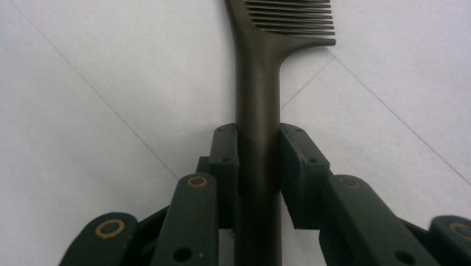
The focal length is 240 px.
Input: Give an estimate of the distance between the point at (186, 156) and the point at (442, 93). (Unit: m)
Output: 0.123m
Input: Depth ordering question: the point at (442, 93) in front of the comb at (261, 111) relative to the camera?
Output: No
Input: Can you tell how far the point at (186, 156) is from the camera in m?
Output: 0.113m
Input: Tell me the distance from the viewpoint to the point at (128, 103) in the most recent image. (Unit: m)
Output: 0.115m
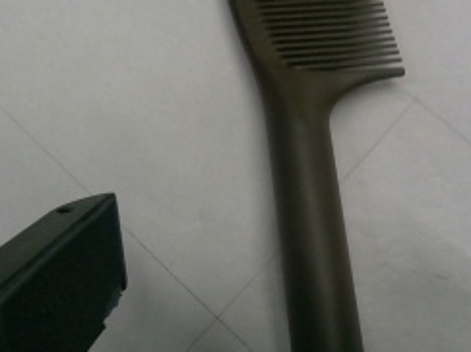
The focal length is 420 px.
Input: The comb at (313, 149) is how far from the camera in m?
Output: 0.123m
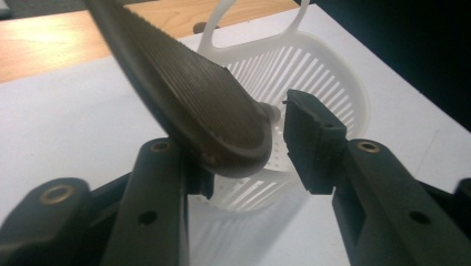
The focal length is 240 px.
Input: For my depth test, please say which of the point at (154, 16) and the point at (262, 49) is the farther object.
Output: The point at (154, 16)
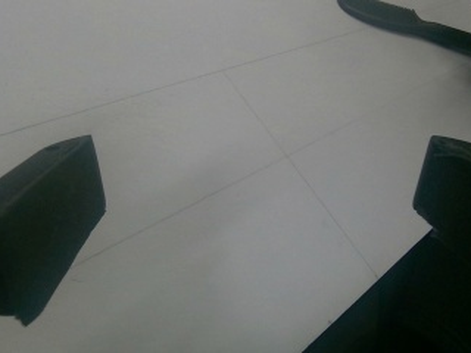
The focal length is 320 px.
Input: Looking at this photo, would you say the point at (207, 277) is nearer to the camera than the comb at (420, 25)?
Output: Yes
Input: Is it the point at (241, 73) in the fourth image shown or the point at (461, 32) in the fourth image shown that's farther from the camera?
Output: The point at (461, 32) in the fourth image shown
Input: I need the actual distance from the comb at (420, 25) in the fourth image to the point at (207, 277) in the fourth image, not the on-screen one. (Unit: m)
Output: 0.390m
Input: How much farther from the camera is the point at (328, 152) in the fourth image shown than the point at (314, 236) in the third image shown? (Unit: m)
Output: 0.056m
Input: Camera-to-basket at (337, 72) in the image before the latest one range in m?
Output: 0.188m
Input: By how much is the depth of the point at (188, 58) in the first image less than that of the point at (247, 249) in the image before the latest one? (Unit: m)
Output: 0.064m
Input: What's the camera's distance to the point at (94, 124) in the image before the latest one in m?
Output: 0.194m
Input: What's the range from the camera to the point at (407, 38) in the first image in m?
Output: 0.113m
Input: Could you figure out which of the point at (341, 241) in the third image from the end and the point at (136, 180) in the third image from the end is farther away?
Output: The point at (136, 180) in the third image from the end
